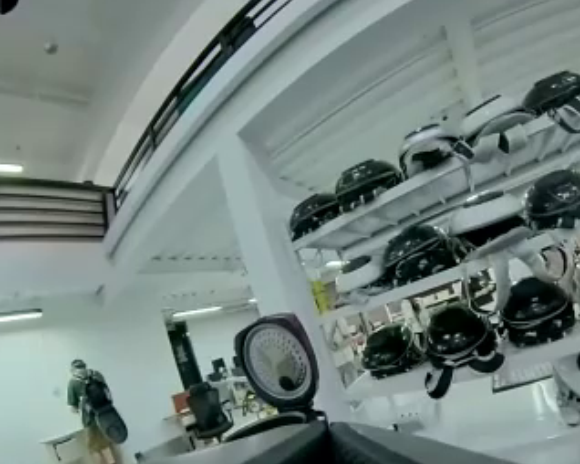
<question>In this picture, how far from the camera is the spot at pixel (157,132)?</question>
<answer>9.8 ft</answer>
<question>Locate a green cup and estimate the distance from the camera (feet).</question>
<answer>not found</answer>
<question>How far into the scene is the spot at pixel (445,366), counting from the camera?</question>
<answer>3.2 ft</answer>
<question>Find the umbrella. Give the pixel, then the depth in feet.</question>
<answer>not in this picture</answer>
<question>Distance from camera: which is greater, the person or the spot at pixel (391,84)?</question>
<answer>the person</answer>
